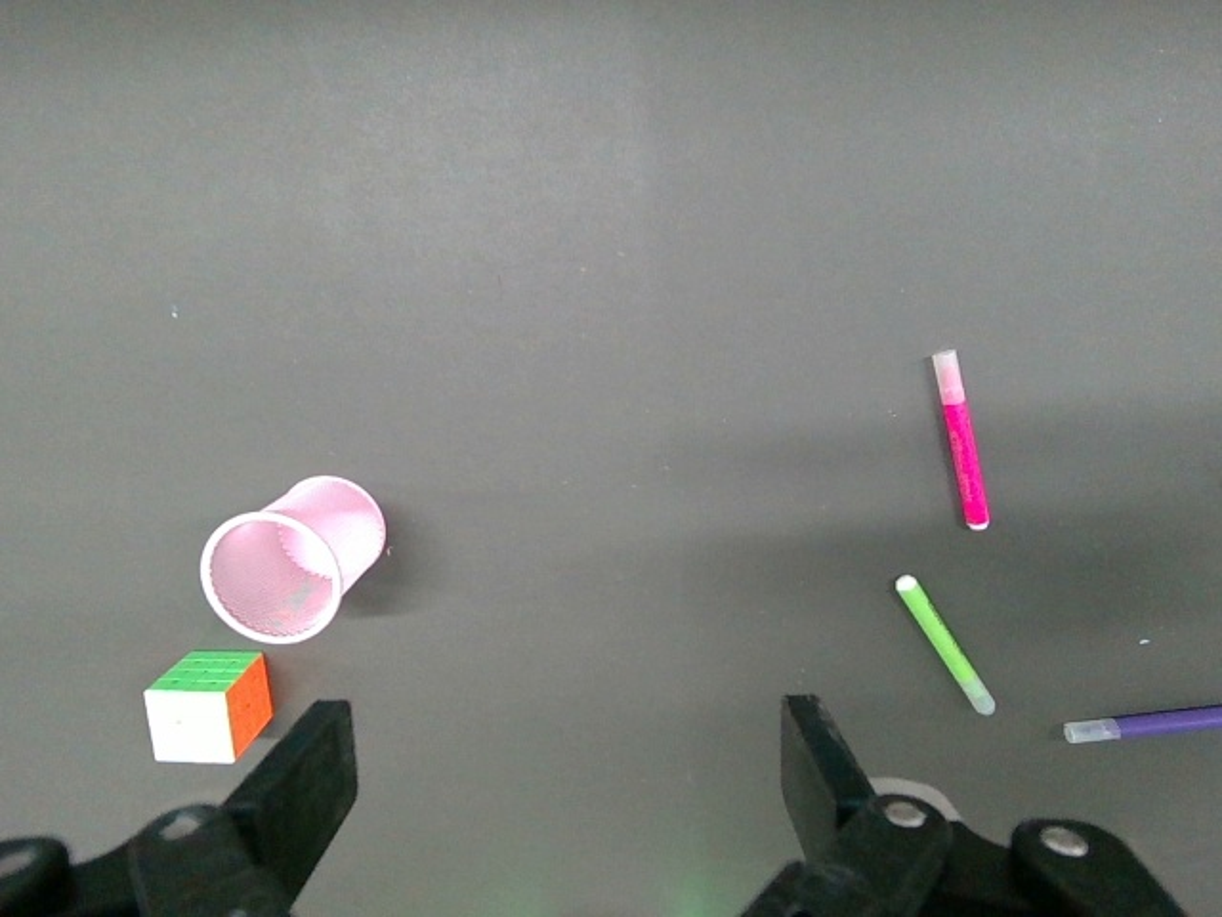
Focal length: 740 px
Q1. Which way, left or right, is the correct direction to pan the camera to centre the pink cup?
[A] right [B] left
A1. B

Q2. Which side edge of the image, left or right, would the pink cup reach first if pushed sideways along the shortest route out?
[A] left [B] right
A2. A

